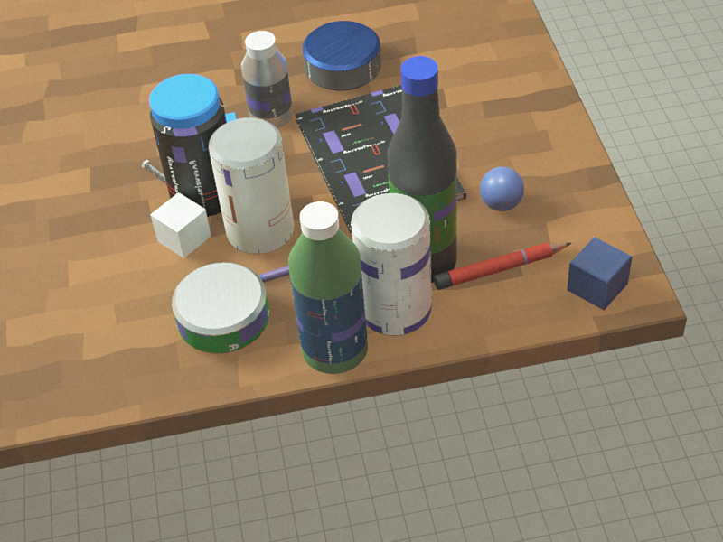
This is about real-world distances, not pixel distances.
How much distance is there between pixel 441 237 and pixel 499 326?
96 mm

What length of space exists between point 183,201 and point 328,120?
195 millimetres

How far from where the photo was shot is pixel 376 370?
1.08 meters

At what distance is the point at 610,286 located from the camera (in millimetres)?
1091

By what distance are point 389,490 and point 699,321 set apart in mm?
605

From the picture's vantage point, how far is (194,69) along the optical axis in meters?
1.37

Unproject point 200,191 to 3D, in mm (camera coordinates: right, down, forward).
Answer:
(-155, -77, 1183)

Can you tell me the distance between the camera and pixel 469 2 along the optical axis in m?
1.42

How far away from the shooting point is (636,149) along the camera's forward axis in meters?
2.34

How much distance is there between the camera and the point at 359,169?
1.24 metres

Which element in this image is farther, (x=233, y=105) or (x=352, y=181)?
(x=233, y=105)

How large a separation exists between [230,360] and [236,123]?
8.53 inches

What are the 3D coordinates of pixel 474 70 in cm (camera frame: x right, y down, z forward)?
(12.3, -21.8, 134.2)

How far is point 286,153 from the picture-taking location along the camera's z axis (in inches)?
50.10

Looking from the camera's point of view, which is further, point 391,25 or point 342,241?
point 391,25

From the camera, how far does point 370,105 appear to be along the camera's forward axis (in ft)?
4.27

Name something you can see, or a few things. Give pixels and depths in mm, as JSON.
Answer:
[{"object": "ball", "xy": [502, 189], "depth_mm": 1168}]

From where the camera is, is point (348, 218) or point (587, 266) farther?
point (348, 218)
